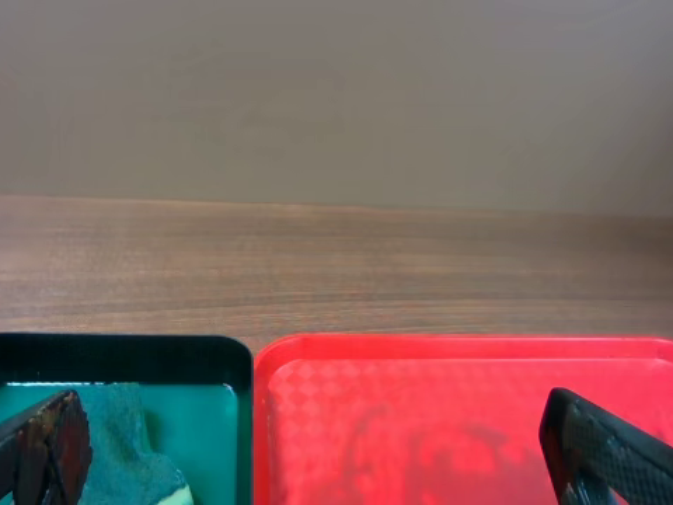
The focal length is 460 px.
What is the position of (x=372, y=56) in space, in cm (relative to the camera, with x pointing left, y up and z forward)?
(-4.2, 23.1, 53.9)

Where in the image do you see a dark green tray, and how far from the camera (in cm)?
[205, 408], 29.7 cm

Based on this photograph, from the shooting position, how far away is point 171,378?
0.308 meters

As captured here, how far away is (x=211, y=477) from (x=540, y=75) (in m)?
0.598

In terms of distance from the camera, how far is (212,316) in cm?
38.7

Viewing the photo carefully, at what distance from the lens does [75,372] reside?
0.293 meters

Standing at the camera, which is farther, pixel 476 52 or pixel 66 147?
pixel 476 52

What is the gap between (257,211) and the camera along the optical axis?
1.910 ft

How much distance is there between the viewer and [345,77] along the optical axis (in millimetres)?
545

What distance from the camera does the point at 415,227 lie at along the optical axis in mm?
601

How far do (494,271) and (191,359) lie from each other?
36.2 centimetres

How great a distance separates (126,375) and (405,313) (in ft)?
0.807

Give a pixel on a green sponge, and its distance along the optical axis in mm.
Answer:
(135,427), 253 mm

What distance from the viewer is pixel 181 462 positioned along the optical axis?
0.260 m

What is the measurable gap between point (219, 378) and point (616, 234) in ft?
2.030

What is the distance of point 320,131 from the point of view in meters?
0.572

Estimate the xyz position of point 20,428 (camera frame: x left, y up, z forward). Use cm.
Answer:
(5.4, -3.0, 7.5)

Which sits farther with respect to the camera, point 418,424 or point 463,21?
point 463,21

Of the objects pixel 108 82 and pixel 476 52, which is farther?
pixel 476 52
